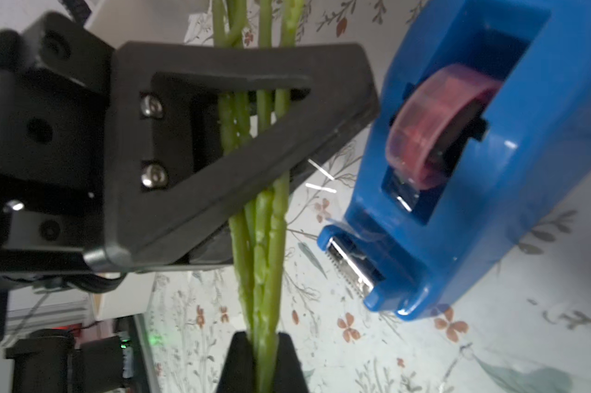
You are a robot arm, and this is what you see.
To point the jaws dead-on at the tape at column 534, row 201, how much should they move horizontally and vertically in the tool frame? Right 84 millimetres, then up 38 millimetres
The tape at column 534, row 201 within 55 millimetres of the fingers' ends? No
